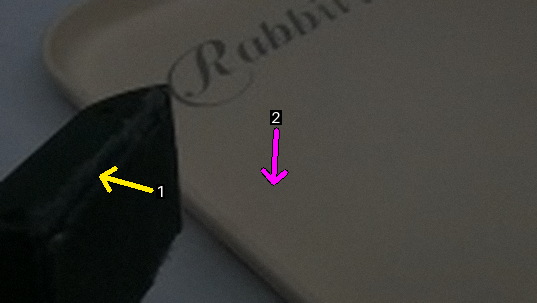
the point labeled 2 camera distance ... 20 cm.
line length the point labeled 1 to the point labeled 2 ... 13 cm.
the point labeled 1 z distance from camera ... 8 cm.
